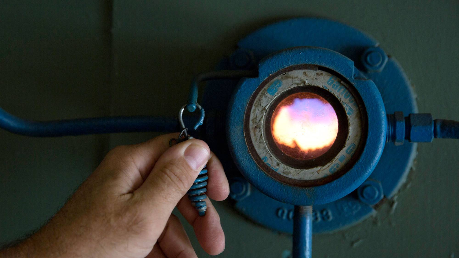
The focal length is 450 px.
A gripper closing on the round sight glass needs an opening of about 5.4 centimeters.
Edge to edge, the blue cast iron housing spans 12.5 centimeters.
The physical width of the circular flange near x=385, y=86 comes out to 18.9 centimeters.
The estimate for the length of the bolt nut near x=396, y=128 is 2.7 centimeters.
